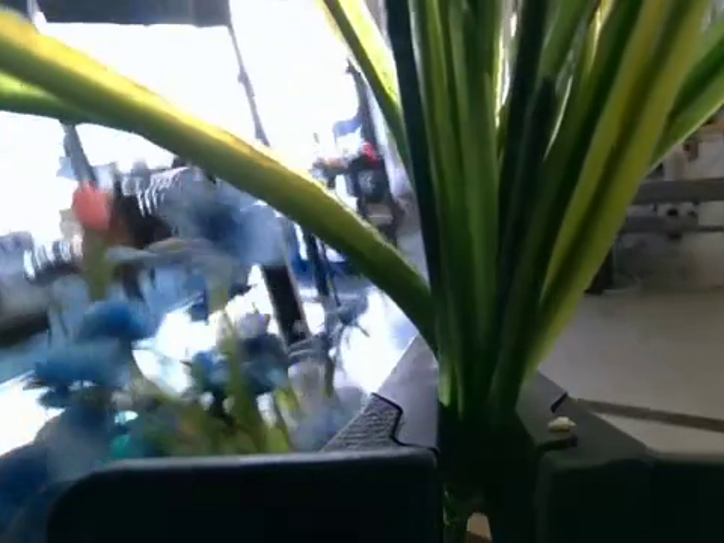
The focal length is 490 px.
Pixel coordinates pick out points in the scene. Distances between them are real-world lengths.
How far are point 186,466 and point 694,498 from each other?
3.6cm

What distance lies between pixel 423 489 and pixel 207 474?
0.59 inches

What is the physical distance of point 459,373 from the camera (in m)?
0.08

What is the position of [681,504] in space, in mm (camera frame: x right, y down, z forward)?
(23, 17, 32)

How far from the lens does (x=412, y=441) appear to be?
6.1 centimetres

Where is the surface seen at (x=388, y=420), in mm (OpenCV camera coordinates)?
(4, 20, 67)

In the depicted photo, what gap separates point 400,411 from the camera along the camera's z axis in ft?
0.23

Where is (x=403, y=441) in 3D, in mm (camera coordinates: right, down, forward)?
(5, 21, 61)

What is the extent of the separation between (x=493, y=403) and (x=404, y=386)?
0.047ft

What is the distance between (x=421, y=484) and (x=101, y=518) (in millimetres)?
23

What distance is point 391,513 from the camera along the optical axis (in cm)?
3.5

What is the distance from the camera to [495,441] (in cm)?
7.3

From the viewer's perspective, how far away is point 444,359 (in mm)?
84

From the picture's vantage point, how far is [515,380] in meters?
0.07

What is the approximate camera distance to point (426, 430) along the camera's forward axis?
0.06 metres

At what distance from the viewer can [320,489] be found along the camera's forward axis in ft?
0.11
